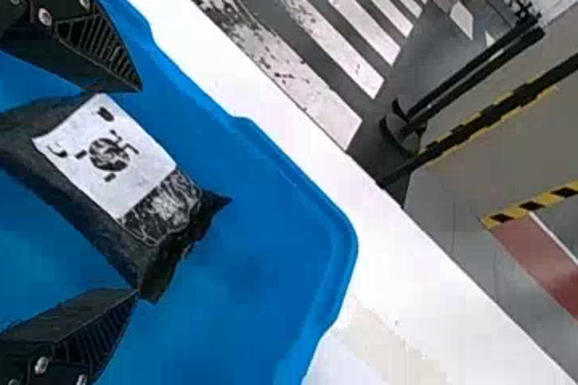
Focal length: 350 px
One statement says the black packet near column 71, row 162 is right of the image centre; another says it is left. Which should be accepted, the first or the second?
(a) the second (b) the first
a
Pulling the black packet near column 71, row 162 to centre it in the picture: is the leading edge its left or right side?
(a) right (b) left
a
